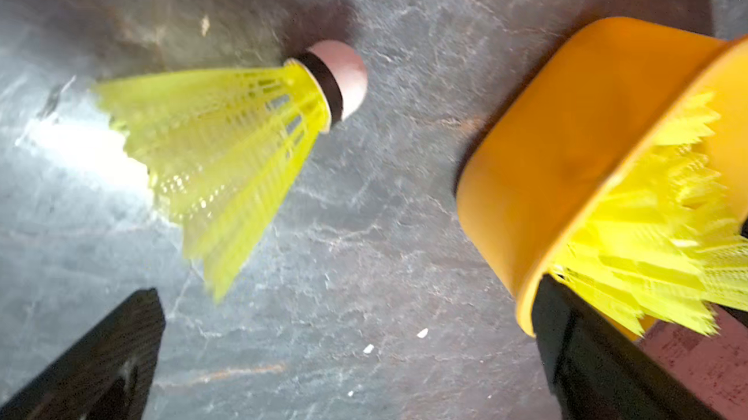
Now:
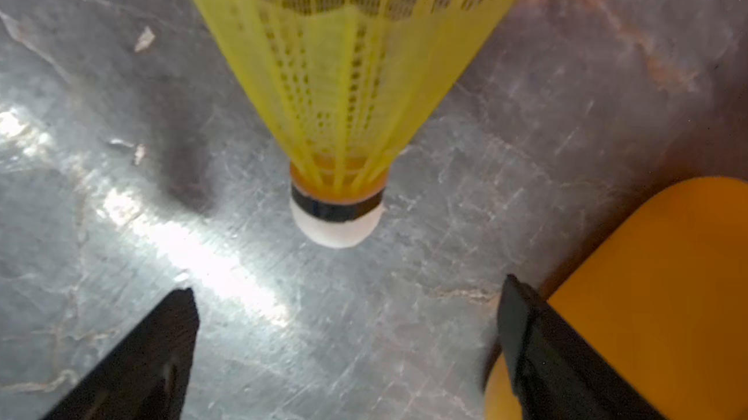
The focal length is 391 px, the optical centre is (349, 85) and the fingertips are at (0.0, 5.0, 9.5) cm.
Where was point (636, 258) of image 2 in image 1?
[561, 78]
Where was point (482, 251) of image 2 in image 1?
[457, 88]
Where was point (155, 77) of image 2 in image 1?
out of view
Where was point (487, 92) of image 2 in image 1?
out of view
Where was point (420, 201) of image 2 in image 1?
[415, 51]
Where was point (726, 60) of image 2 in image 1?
out of view
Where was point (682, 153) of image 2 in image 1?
[593, 3]
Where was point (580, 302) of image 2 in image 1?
[523, 115]
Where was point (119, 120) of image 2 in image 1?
out of view
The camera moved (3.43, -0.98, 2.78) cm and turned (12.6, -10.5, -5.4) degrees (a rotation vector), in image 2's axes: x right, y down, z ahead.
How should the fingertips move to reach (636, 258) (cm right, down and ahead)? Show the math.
Same point in image 1: (561, 78)
Lens distortion: small, but non-square pixels can throw off triangulation
Estimated depth ≈ 13.8 cm
Right of the camera ≈ 10.2 cm
Down from the camera ≈ 5.7 cm
From the fingertips = (right, down, depth) - fingertips = (10.2, 5.7, 13.8) - (0.0, 5.0, 9.5) = (10.2, 0.7, 4.3) cm
Is that point where the fingertips would close? no
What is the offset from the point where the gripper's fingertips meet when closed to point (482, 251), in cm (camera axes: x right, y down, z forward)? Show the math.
Same point in image 1: (457, 88)
Lens distortion: small
Corrected for the turn = (457, 88) rotated by (-12.6, 10.5, 5.4) degrees = (539, 194)
Shift in x = 539 - 482 = 57 px
Pixels from centre = 539 - 349 = 190 px
Depth = (focal length · move right - pixels from centre · move ahead) / shift = (391 · 3.43 - 190 · 2.78) / 57 = (1341.13 - 528.2) / 57 = 812.93 / 57 = 14.3 cm
Right of the camera ≈ 4.9 cm
Down from the camera ≈ 5.7 cm
From the fingertips = (right, down, depth) - fingertips = (4.9, 5.7, 14.3) - (0.0, 5.0, 9.5) = (4.9, 0.7, 4.8) cm
Is that point where the fingertips would close? no
